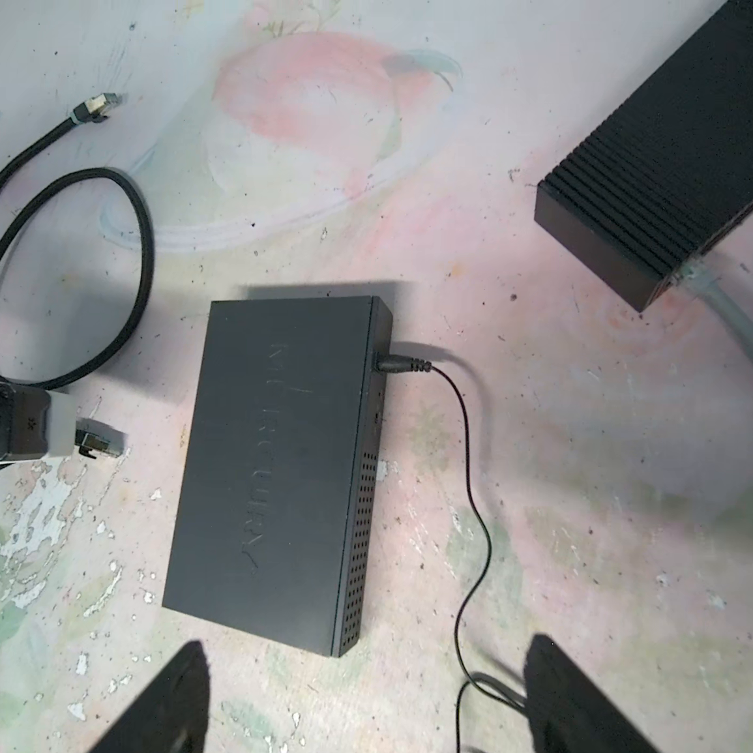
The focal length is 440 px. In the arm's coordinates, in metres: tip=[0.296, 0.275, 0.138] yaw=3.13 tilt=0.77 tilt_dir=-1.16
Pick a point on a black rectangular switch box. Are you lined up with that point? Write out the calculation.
Black rectangular switch box: pixel (274, 512)
Where the gripper would land, going straight down: (455, 581)
Gap right in the image ≈ -0.083 m
Gap up in the image ≈ 0.030 m
Image right, in the arm's axes = (cos(yaw), sin(yaw)) = (cos(3.13), sin(3.13)) = (-1.000, 0.012)
Image up, in the arm's axes = (-sin(yaw), cos(yaw)) = (-0.012, -1.000)
Move = gap right × image right + gap up × image up = -0.083 × (-1.000, 0.012) + 0.030 × (-0.012, -1.000) = (0.083, -0.031) m
Goal = tip + move = (0.296, 0.275) + (0.083, -0.031) = (0.379, 0.244) m
Distance to move = √(0.083² + (-0.031)²) = 0.089 m
Lined up (within 0.02 m)? 0.089 ≥ 0.02, so no
